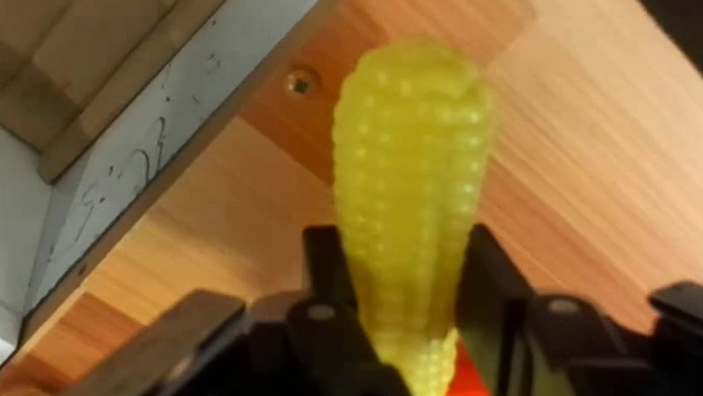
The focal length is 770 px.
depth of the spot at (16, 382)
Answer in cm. 19.7 cm
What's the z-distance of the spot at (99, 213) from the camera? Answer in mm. 205 mm
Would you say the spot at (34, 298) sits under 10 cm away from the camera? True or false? false
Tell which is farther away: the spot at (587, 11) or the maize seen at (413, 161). the spot at (587, 11)
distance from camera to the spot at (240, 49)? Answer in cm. 19.8 cm
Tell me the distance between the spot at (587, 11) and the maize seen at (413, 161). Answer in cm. 6.0 cm
